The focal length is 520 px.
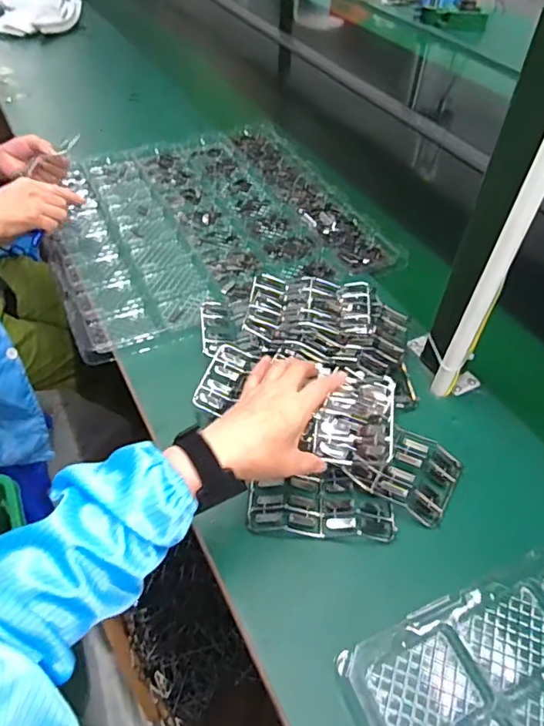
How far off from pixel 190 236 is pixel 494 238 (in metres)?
0.499

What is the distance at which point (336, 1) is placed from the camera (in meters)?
1.940

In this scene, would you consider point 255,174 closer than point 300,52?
Yes

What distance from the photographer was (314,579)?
49.4 centimetres

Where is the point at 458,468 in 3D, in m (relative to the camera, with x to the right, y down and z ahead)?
(0.202, 0.114, 0.569)

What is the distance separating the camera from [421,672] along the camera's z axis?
1.441 ft

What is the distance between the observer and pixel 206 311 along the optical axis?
27.16 inches

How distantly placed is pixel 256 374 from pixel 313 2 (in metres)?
2.366

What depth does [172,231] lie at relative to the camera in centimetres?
86.1

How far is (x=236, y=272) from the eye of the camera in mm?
792

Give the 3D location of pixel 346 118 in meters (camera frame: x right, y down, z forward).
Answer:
(0.329, -1.083, 2.321)

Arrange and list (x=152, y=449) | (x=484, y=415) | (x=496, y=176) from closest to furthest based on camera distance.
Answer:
(x=152, y=449), (x=496, y=176), (x=484, y=415)

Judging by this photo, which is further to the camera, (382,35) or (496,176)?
(382,35)

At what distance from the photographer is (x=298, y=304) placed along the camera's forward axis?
0.659 meters

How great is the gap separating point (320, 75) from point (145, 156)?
1.656m

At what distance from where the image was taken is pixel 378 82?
6.797 feet

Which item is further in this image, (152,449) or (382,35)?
(382,35)

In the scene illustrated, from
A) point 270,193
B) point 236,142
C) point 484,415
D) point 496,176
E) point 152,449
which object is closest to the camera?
point 152,449

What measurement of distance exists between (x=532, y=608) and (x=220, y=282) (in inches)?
21.75

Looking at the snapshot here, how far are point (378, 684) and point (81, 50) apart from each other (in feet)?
5.742

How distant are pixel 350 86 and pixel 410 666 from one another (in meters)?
2.293

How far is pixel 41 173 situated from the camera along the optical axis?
0.820 meters

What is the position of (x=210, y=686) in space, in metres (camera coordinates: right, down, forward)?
(-0.112, 0.592, 0.960)
